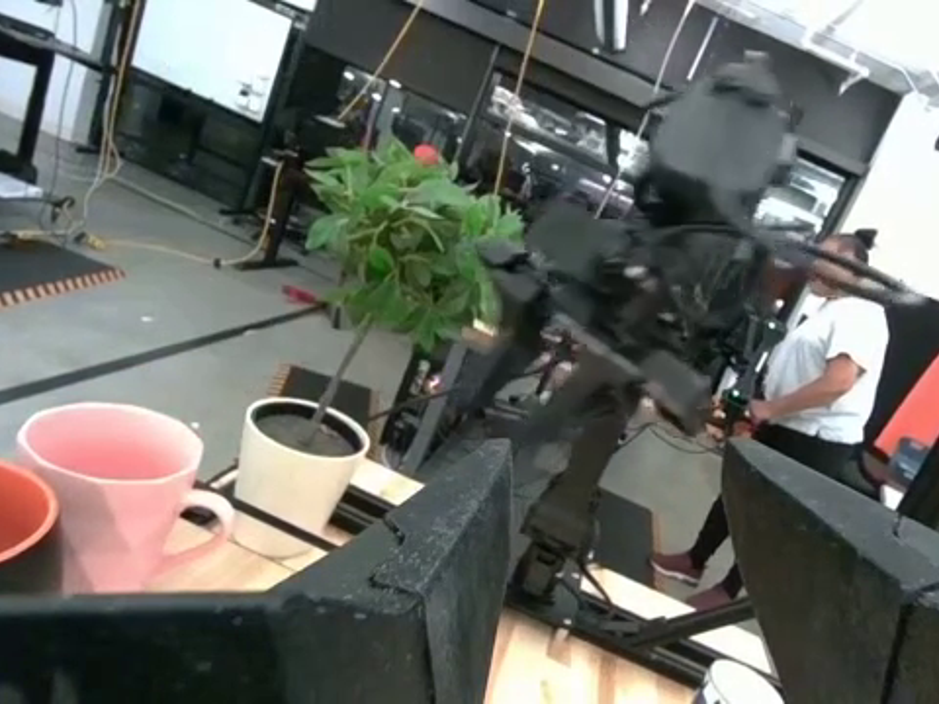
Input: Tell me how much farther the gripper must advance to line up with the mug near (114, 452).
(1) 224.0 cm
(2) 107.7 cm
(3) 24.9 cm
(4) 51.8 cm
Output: (3)
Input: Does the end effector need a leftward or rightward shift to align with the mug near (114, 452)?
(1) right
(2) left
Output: (2)
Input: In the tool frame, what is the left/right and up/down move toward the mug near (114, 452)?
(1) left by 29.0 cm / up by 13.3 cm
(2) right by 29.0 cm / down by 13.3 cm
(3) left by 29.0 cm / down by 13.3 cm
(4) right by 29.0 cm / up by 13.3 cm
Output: (3)
